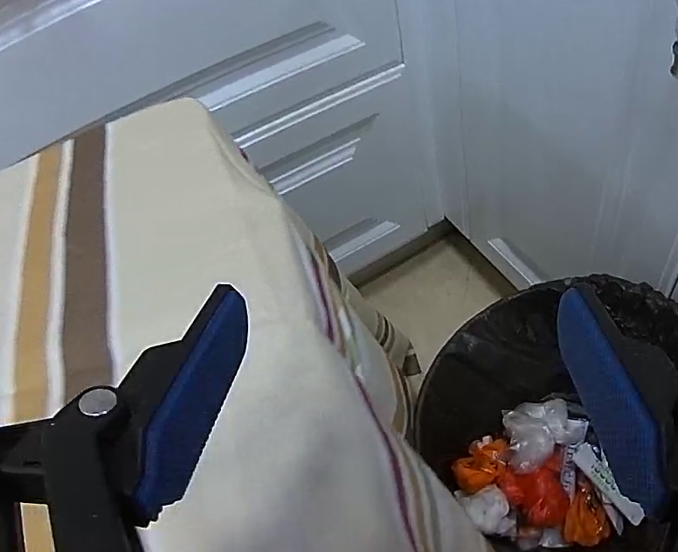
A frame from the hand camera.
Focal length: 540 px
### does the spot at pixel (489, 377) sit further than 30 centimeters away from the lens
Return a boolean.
true

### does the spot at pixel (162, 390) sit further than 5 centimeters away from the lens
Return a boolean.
true

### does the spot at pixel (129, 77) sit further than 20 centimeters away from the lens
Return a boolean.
true

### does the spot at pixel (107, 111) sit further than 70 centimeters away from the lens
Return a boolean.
false

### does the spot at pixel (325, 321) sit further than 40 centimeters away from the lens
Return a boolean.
false

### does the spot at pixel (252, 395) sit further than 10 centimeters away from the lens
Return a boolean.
true

